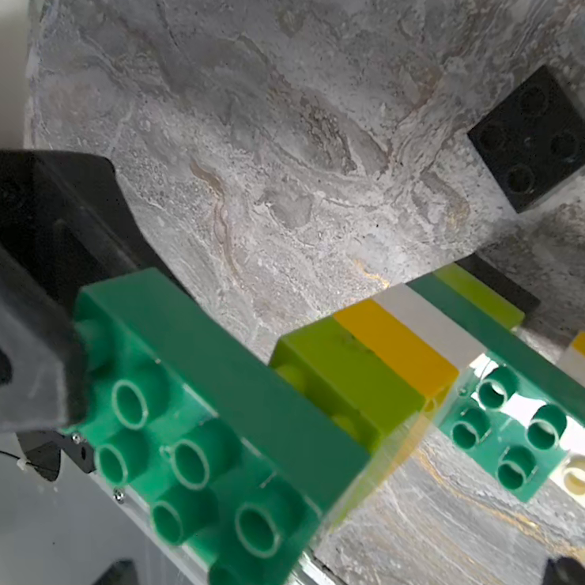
Could you tell me how long the dark green crosspiece near x=242, y=469 is in the real world, in m? Tell me briefly.

I make the dark green crosspiece near x=242, y=469 about 0.053 m.

Planning a pinch grasp: is the dark green crosspiece near x=242, y=469 narrower than the 0.06 m finger gap? (Y/N)

Y

Guess how far the dark green crosspiece near x=242, y=469 is from the lens. [m] Tell me briefly.

The depth is 0.095 m.

